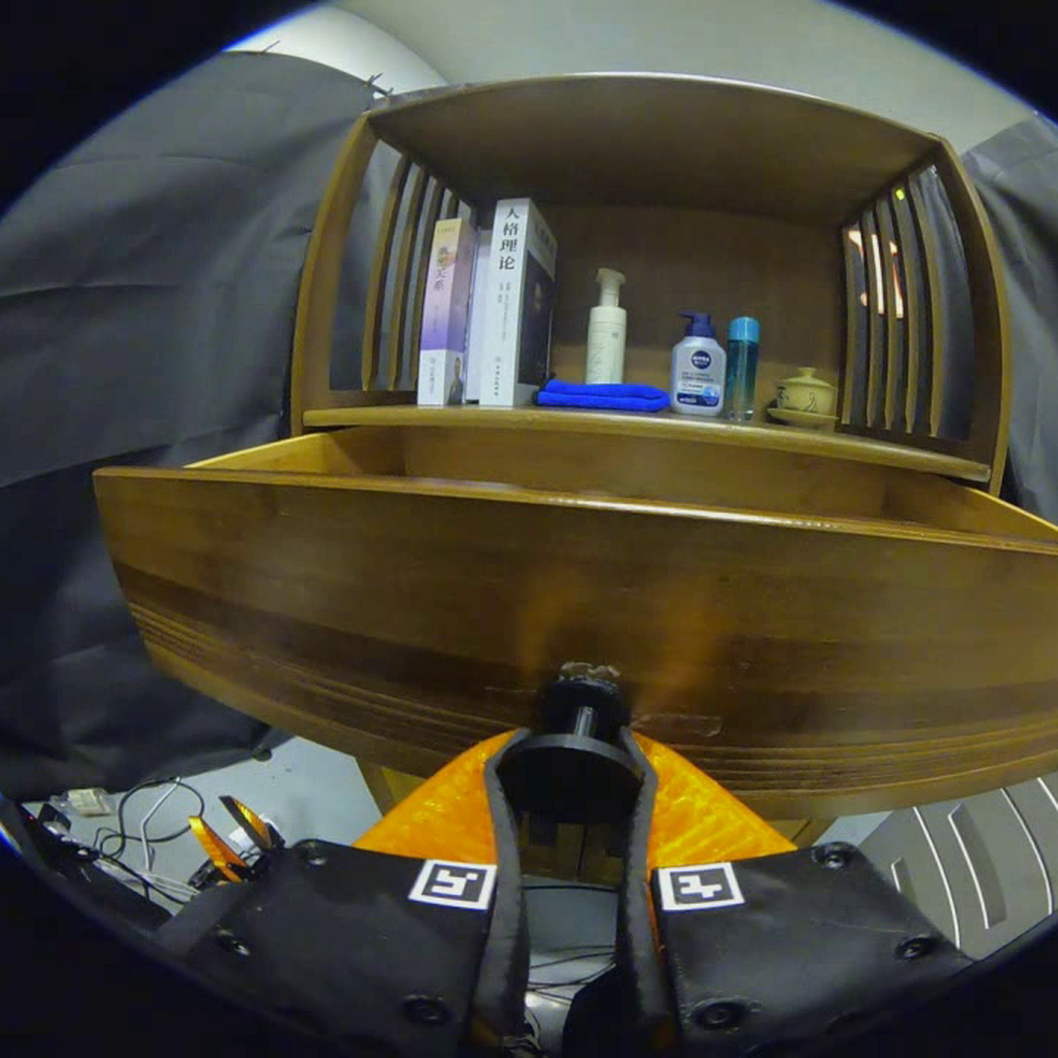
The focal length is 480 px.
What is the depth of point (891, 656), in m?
0.138
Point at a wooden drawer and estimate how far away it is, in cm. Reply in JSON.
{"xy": [872, 641], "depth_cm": 13.6}
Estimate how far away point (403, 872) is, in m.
0.062
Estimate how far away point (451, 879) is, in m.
0.061
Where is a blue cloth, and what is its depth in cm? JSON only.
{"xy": [623, 398], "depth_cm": 47.1}
